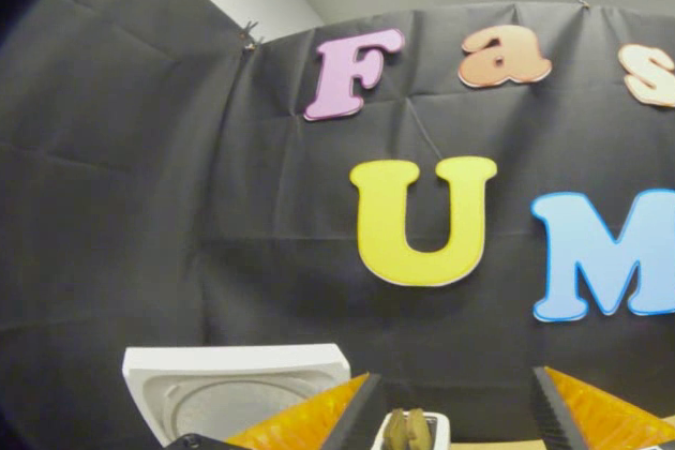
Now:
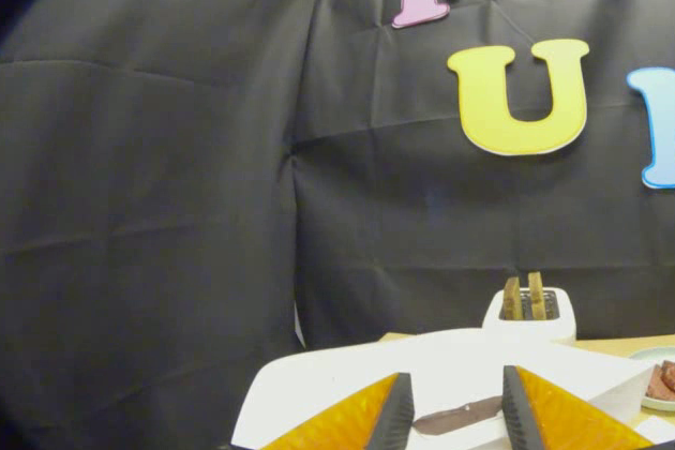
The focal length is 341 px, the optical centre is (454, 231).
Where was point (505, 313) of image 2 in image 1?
[386, 446]
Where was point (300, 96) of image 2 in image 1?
[211, 185]
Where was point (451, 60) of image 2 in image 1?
[354, 173]
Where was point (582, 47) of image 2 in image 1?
[489, 168]
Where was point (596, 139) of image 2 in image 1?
[492, 270]
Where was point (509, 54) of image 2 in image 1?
[413, 171]
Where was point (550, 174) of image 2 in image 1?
[444, 302]
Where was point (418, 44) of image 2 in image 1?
[326, 144]
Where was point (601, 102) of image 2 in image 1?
[502, 229]
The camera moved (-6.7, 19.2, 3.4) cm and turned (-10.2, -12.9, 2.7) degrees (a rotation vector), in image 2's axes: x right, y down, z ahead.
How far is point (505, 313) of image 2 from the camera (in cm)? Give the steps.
Same point in image 1: (386, 446)
Lens distortion: too large to triangulate
Estimated depth ~ 52.3 cm
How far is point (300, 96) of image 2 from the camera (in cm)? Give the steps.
Same point in image 1: (211, 185)
Lens distortion: too large to triangulate
Estimated depth ~ 92.3 cm
